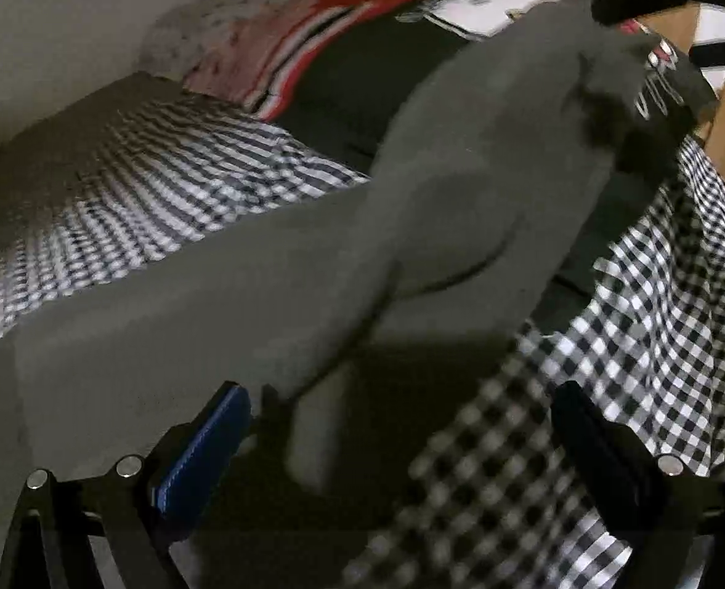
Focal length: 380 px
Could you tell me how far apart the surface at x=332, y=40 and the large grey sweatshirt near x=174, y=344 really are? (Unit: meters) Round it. The direct distance between the surface at x=332, y=40 and the large grey sweatshirt near x=174, y=344 works out to 0.37m.
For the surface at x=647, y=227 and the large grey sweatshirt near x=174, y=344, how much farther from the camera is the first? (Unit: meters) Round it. The surface at x=647, y=227 is farther from the camera than the large grey sweatshirt near x=174, y=344 by 0.05m.
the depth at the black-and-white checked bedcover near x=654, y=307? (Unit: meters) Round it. From the viewpoint of this photo, the black-and-white checked bedcover near x=654, y=307 is 0.19m away.
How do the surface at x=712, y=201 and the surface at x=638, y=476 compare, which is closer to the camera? In the comparison between the surface at x=712, y=201 and the surface at x=638, y=476, the closer to the camera is the surface at x=638, y=476.
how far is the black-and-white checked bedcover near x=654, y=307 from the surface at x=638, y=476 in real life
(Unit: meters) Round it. Going straight from the surface at x=638, y=476 to the black-and-white checked bedcover near x=654, y=307 covers 0.19m.
